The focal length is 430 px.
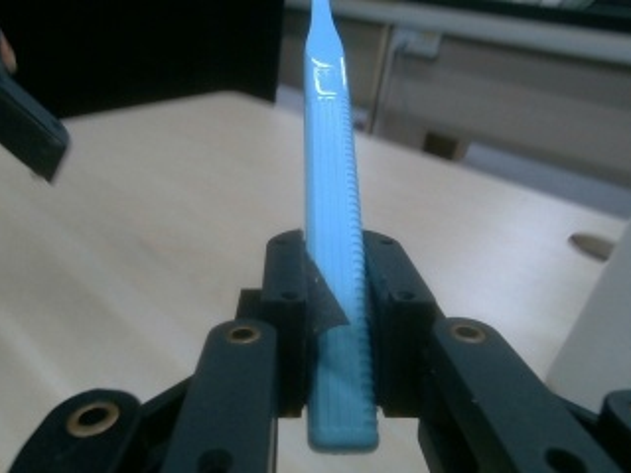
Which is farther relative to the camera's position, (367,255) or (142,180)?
(142,180)

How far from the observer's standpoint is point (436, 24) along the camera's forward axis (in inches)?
57.74

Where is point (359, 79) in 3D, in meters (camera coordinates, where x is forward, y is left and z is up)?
(1.694, -0.172, 0.616)

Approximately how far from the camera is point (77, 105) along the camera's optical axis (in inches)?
47.05

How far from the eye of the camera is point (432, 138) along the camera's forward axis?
2166 mm

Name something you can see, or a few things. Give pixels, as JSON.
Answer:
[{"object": "slim light-blue plastic toothbrush", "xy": [332, 227]}]

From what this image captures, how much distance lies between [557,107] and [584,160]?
189mm

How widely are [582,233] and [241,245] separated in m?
0.31

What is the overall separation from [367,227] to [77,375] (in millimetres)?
239

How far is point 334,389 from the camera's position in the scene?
0.240 ft

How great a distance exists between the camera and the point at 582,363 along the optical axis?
213mm

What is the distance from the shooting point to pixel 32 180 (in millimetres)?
363

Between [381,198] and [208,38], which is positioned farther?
[208,38]

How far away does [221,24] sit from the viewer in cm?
140.2

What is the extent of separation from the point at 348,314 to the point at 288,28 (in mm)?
1941

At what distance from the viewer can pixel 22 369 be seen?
8.03 inches

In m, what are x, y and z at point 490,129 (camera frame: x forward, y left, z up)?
(1.513, -0.599, 0.371)

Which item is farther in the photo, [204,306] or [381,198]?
[381,198]
